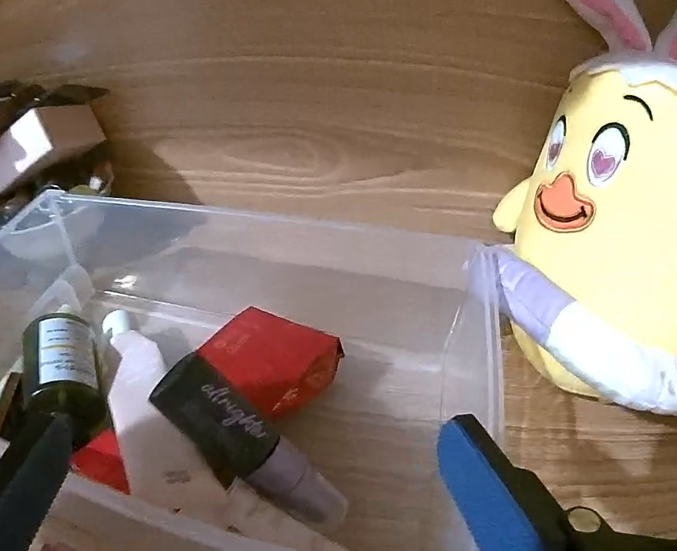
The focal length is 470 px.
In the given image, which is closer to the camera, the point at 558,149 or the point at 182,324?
the point at 558,149

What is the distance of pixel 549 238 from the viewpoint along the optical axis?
212mm

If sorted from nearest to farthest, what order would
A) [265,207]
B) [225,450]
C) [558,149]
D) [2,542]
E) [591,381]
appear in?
[2,542] < [225,450] < [591,381] < [558,149] < [265,207]

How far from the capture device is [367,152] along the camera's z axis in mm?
321

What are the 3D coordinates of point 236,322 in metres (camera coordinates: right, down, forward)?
(-0.052, 0.024, 0.237)

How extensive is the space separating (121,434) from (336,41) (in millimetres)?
255

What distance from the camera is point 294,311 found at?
271 millimetres

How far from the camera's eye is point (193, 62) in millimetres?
292

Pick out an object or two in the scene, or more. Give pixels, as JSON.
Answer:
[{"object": "clear bin", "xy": [478, 397]}]

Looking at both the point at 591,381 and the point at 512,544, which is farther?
the point at 591,381

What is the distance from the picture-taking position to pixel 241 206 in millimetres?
357

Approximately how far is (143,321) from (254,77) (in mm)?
177

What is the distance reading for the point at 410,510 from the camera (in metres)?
0.192

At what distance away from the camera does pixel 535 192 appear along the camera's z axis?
236 millimetres

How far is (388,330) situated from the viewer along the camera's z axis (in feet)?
0.872

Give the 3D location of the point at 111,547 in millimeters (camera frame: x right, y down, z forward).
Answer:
(-95, 120, 165)

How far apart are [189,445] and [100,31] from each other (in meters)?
0.291

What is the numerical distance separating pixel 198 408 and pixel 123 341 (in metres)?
0.096
